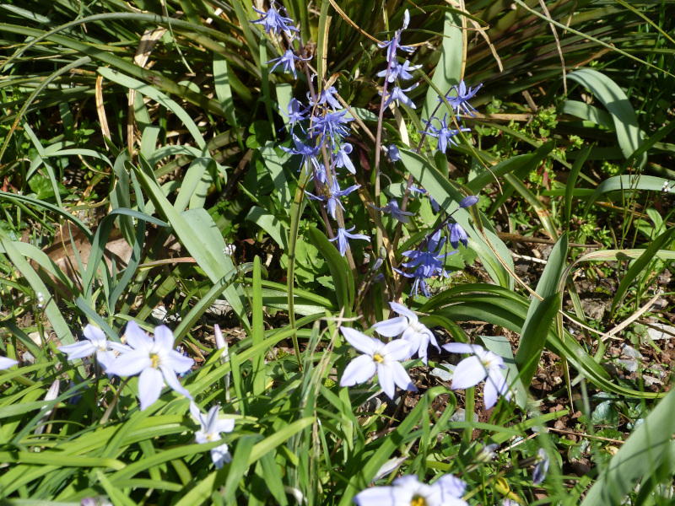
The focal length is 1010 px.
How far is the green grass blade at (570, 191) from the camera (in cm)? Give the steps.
Opposite edges: (591, 145), (567, 228)
Real size ≈ 6.9 cm
Apparent size = √((591 - 567)² + (228 - 145)²) = 86 px
Distance from the camera = focal length × real size / apparent size = 1010 × 6.9 / 86 = 81.0 cm
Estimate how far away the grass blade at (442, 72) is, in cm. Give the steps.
Opposite edges: (460, 14), (436, 116)
Real size ≈ 8.2 cm
Apparent size = √((460 - 436)² + (116 - 14)²) = 105 px
Distance from the camera = focal length × real size / apparent size = 1010 × 8.2 / 105 = 78.9 cm
